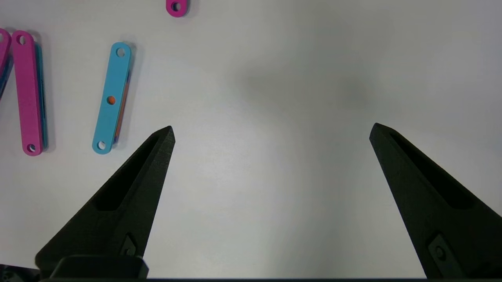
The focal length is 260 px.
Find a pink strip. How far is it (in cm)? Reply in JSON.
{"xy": [27, 93], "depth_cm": 26.6}
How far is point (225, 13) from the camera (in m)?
0.263
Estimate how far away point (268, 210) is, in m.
0.298
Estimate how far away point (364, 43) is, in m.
0.267
